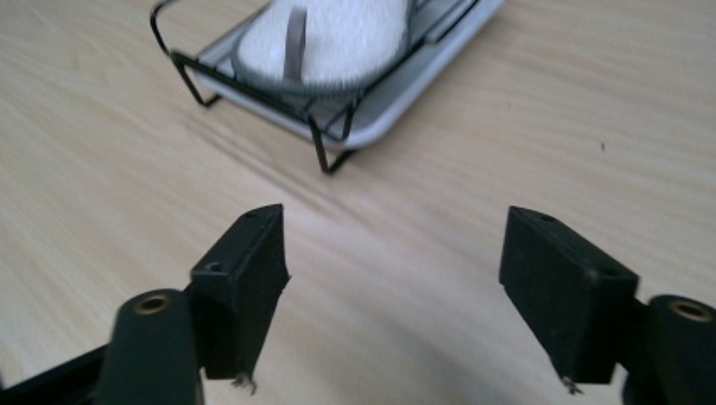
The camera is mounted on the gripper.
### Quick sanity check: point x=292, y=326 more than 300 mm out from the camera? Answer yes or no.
No

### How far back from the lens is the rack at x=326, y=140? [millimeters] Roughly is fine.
175

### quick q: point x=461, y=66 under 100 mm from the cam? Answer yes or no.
No

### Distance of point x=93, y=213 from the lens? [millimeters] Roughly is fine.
201

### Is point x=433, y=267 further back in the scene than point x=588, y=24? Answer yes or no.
No

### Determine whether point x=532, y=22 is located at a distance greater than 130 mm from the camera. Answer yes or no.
Yes

